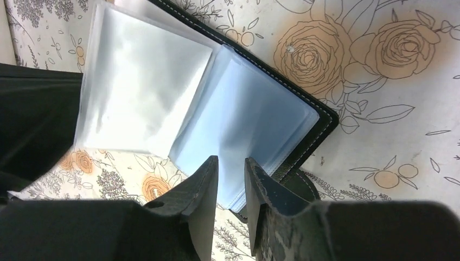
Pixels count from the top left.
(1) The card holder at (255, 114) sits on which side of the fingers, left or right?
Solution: right
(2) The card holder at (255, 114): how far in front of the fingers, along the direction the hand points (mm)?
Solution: 19
